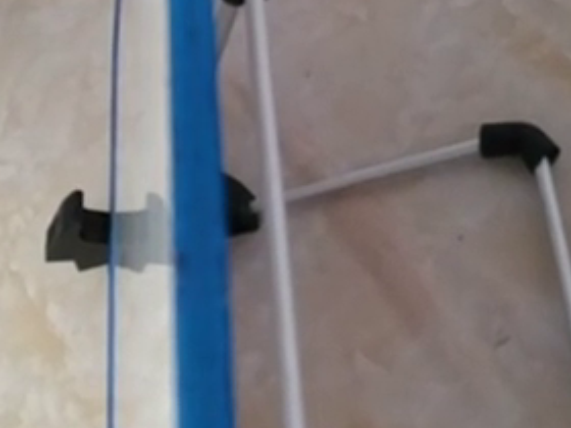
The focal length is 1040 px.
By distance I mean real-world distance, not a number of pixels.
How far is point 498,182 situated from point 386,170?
0.037 metres

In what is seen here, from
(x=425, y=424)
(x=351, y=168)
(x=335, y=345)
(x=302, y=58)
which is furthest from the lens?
(x=302, y=58)

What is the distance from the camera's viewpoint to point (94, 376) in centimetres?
34.4

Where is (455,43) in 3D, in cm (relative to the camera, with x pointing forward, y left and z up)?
(35.1, -5.8, 5.8)

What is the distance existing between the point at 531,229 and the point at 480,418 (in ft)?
0.196

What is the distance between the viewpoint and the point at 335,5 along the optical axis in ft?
1.247

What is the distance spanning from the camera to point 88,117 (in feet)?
1.320

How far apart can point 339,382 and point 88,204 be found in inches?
4.89

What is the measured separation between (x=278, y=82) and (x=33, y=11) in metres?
0.138

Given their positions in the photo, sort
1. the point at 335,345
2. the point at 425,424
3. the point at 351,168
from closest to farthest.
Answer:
1. the point at 425,424
2. the point at 335,345
3. the point at 351,168

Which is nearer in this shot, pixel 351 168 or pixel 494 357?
pixel 494 357

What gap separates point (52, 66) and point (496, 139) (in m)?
0.197

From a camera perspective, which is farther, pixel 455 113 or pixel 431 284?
pixel 455 113

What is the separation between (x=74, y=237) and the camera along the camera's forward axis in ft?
1.116

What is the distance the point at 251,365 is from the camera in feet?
1.061

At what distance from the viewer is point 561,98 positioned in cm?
32.6

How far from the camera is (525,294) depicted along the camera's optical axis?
0.300 meters

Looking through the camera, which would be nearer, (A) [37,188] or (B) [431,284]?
(B) [431,284]

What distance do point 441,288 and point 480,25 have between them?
97mm

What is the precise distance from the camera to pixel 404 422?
0.296 metres

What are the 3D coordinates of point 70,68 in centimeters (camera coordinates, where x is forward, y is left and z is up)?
(42.0, 8.9, 6.0)

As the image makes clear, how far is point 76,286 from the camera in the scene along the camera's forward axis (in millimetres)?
365

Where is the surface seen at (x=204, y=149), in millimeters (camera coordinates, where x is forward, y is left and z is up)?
(113, 9, 7)
